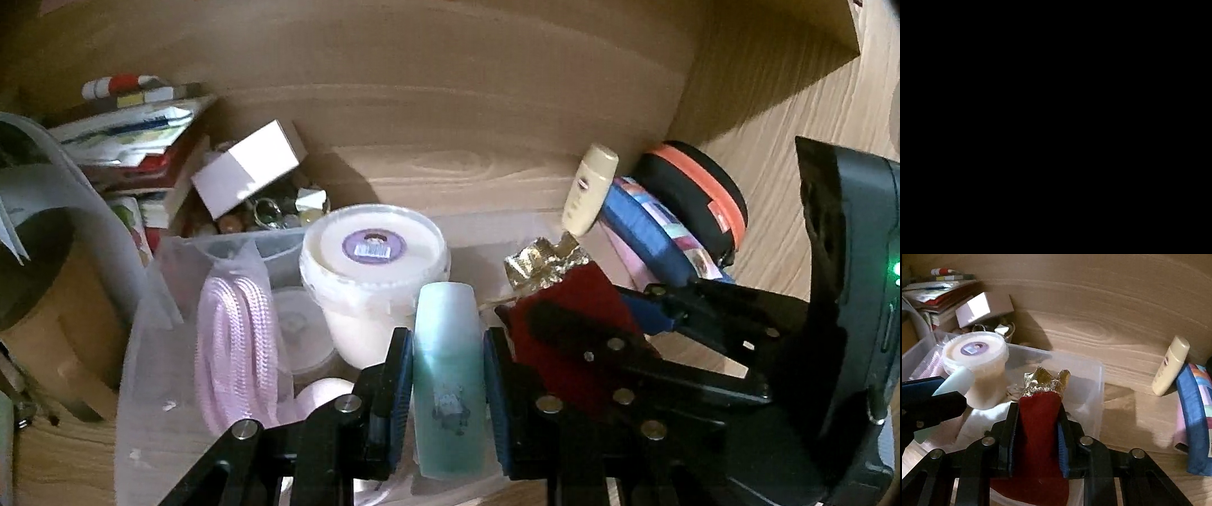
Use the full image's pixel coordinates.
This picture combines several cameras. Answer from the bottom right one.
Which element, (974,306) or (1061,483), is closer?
(1061,483)

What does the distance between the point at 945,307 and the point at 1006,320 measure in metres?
0.106

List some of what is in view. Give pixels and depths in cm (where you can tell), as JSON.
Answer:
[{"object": "blue patchwork pencil case", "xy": [1205, 426]}, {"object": "container", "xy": [1089, 381], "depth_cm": 20.4}, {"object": "cream tube", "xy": [1170, 366], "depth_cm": 21.9}]

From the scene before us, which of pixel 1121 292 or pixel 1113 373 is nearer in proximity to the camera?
pixel 1121 292

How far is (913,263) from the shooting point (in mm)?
238

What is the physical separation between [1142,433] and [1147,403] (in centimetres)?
5.8

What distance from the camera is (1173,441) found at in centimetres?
19.7

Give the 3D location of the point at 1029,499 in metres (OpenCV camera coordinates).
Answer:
(-0.013, 0.067, 0.079)

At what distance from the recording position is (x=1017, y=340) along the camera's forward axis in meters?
0.323

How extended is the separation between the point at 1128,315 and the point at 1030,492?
0.852 ft

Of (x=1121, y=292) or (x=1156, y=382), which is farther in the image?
(x=1156, y=382)

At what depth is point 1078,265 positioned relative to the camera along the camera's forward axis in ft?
0.693

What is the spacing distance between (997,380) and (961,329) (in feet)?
0.517

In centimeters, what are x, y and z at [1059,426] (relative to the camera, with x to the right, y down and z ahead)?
(0.2, 2.6, 9.3)

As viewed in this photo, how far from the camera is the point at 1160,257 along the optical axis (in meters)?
0.165

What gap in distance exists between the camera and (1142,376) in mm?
291

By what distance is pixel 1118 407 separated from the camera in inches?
9.43

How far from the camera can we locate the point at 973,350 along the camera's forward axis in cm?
14.9
